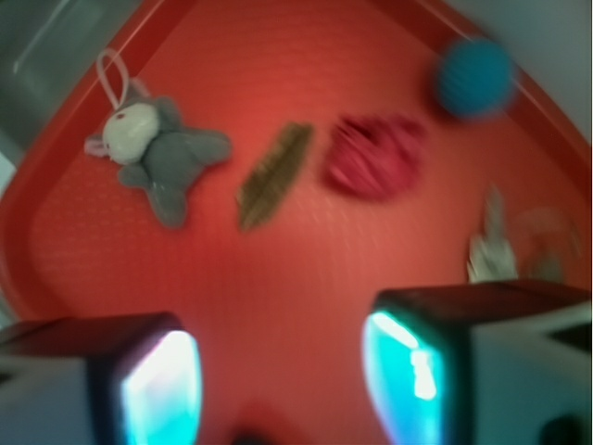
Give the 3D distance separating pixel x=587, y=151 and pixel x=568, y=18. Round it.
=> 9 cm.
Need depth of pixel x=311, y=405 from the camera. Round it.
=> 18 cm.
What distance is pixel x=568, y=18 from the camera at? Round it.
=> 16 cm.
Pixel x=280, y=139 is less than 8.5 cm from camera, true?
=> No.
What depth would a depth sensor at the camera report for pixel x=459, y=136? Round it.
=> 17 cm.
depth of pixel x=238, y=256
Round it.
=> 18 cm.
